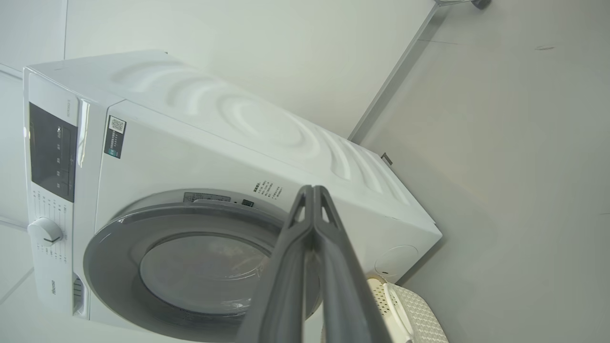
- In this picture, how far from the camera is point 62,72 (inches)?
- About 11.3 in
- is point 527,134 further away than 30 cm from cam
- Yes
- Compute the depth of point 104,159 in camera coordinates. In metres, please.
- About 0.313 m
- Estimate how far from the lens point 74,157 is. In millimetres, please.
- About 311 mm
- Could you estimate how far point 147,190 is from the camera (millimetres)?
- About 342 mm
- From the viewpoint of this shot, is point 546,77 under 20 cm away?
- No
